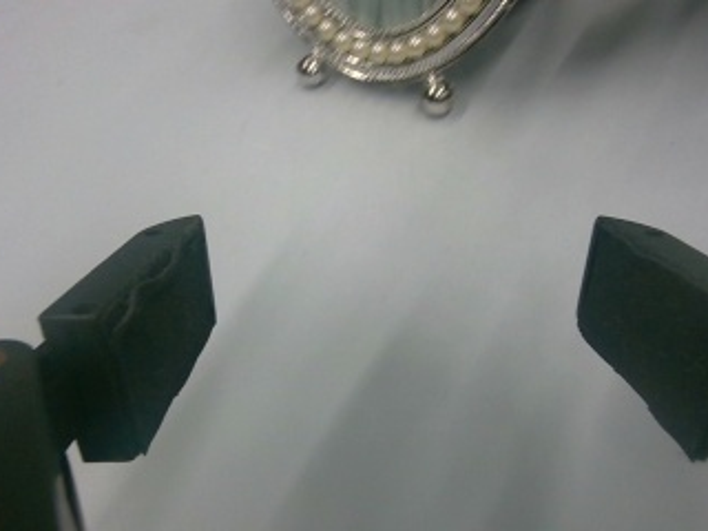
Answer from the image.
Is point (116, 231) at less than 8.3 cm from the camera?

No

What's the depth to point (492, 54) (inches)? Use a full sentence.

In camera coordinates, point (492, 54) has a depth of 7.4 in.

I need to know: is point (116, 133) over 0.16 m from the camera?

Yes

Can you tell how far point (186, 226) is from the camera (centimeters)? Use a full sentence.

In this image, the depth of point (186, 226) is roughly 9.3 cm.

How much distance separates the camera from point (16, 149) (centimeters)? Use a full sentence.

The distance from the camera to point (16, 149) is 22.3 cm.

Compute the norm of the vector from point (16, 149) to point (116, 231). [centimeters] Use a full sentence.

A straight line from point (16, 149) to point (116, 231) would be 8.7 cm long.

